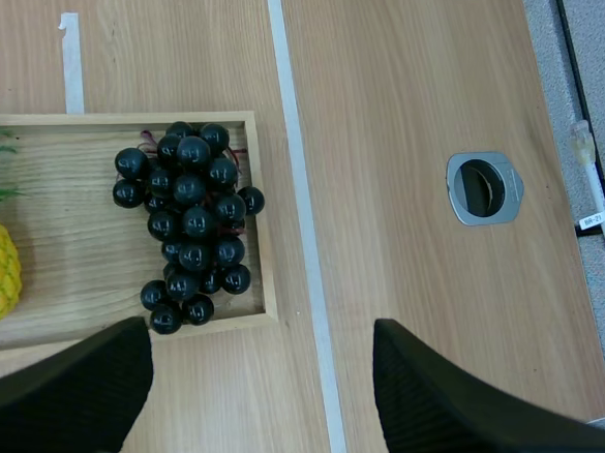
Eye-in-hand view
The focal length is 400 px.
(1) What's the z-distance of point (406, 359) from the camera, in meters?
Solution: 0.087 m.
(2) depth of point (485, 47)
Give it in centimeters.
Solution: 39.5 cm.
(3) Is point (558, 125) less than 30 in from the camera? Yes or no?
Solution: Yes.
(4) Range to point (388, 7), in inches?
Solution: 14.8 in.
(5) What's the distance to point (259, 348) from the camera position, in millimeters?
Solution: 306 mm.
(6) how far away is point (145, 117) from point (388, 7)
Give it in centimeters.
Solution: 25.0 cm.
